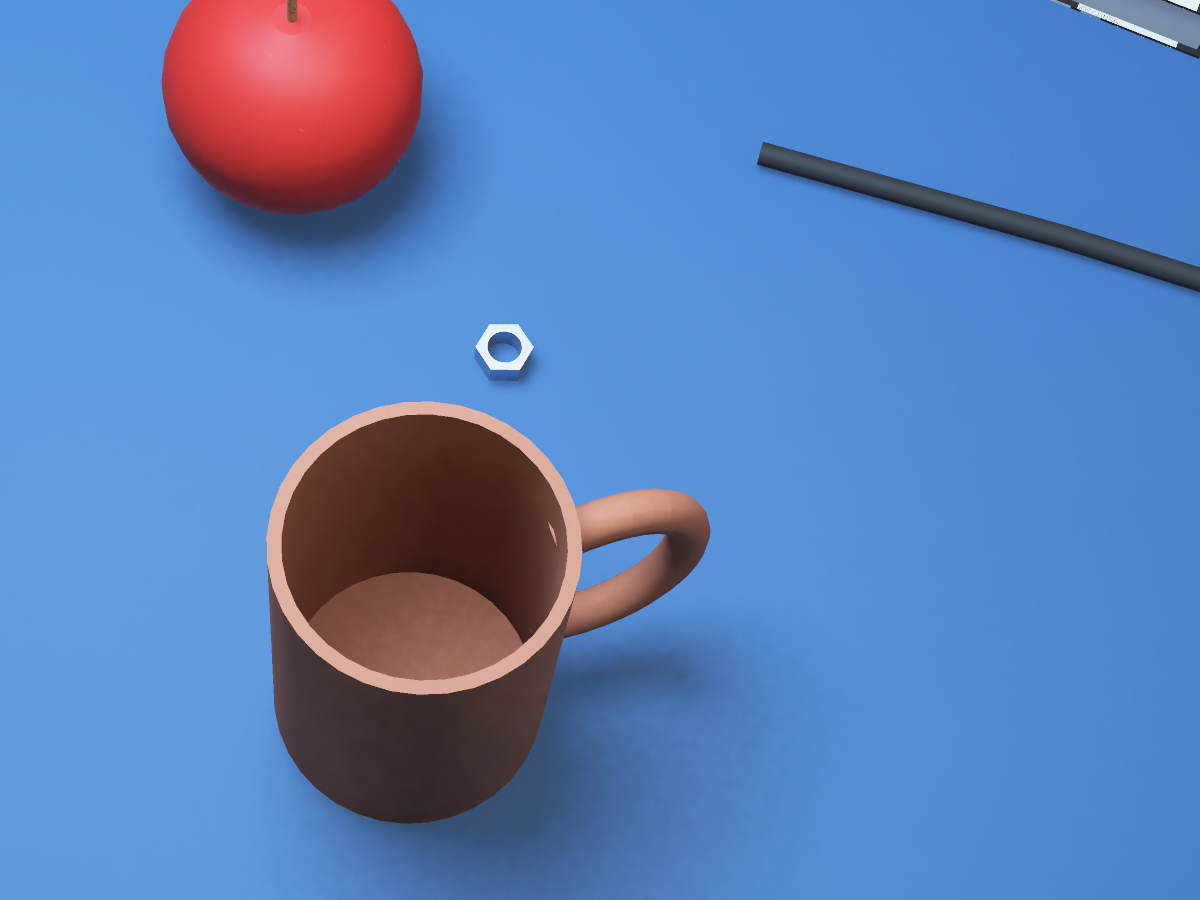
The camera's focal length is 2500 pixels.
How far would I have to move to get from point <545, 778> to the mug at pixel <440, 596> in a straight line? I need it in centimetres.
5.1

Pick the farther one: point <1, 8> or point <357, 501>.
point <1, 8>

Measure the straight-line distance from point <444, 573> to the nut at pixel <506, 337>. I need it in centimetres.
6.8

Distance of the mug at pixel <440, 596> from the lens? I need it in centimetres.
61.1

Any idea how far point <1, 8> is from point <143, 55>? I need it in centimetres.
4.0

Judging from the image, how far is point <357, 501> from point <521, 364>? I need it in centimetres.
8.8

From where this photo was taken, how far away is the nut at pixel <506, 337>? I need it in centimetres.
64.2

